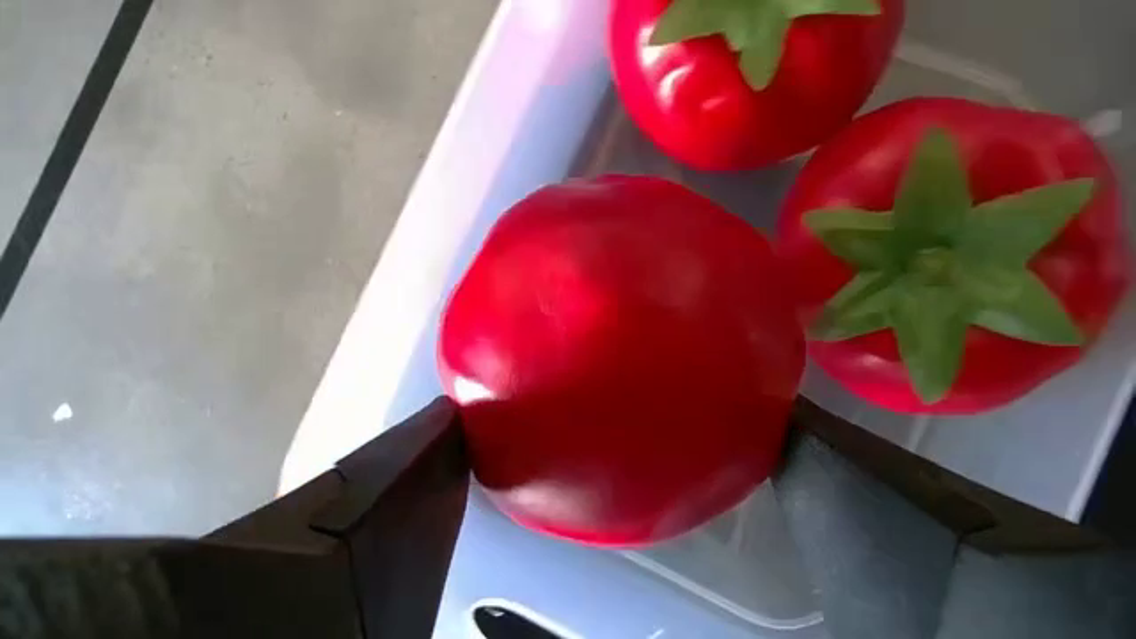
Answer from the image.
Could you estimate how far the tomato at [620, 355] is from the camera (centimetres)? 8.3 cm
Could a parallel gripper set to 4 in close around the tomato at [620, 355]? Yes
